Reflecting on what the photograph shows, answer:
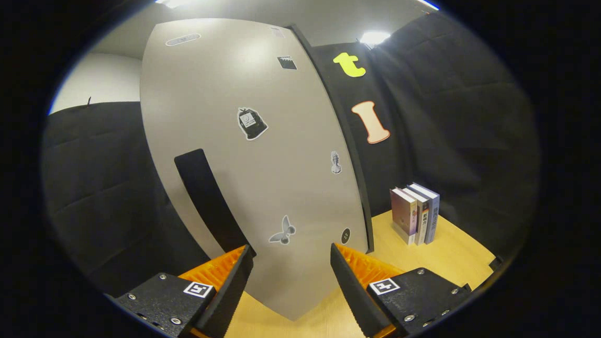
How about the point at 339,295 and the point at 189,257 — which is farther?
the point at 189,257

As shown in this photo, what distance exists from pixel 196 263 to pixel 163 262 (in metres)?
0.233

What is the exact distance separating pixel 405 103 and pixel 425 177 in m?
0.532

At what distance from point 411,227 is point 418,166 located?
1.965 ft

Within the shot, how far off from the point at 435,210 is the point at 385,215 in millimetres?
420

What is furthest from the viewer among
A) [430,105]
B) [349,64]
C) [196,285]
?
[349,64]

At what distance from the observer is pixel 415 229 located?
48.0 centimetres

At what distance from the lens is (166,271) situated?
0.551m

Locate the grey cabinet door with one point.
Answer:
[252,151]

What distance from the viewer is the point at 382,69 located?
868 mm

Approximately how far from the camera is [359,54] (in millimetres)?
891

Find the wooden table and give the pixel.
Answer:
(456, 252)

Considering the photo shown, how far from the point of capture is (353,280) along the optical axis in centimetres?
8.0

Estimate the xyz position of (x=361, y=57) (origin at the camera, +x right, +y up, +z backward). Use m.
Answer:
(0.434, 0.895, -0.893)

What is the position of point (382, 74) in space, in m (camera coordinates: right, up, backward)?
(0.554, 0.727, -0.885)

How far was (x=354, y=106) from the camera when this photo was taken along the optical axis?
929 mm

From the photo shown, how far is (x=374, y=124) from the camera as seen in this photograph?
3.062 ft

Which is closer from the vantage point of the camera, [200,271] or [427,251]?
[200,271]

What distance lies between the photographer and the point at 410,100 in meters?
0.806
